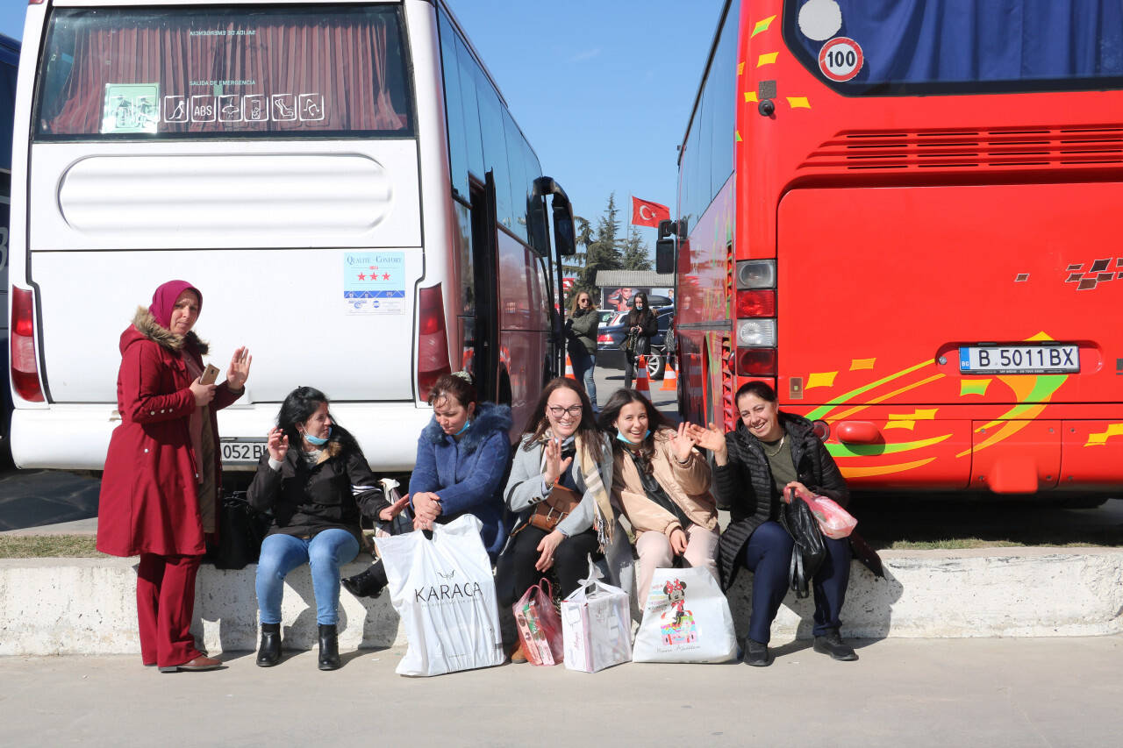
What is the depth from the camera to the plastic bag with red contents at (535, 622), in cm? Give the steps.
Edge pixels: (533, 584), (550, 665)
Real size across the line of sight ≈ 37.2 cm
Size in pixels = sqrt((550 - 533)^2 + (665 - 584)^2) = 83 px
Focal length ≈ 1130 px
Distance from the camera = focal length * real size / size in pixels = 1130 * 37.2 / 83 = 506.5 cm
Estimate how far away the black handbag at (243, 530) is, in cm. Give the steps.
Edge pixels: (243, 491), (226, 569)
Real size across the line of sight ≈ 38.3 cm
Size in pixels = sqrt((243 - 226)^2 + (569 - 491)^2) = 80 px
Distance from the camera = focal length * real size / size in pixels = 1130 * 38.3 / 80 = 541.0 cm
